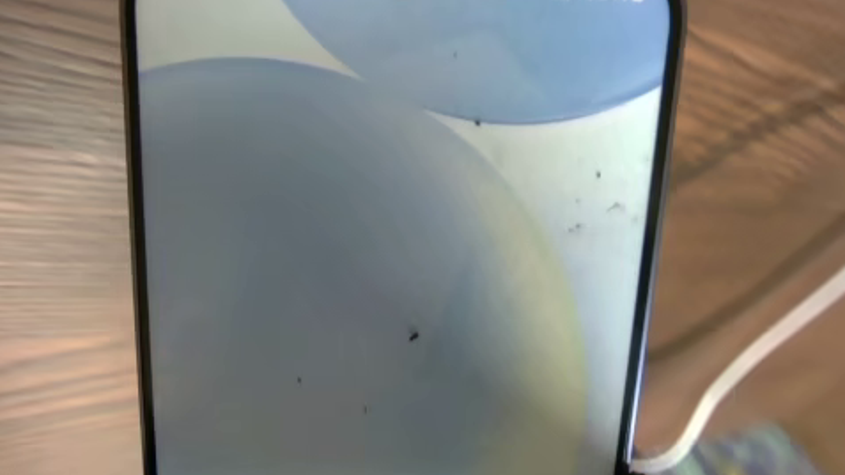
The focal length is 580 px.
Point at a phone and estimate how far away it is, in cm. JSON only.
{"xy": [399, 142], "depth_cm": 7.4}
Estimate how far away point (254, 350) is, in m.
0.081
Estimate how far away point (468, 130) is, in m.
0.074
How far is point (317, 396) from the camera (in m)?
0.083
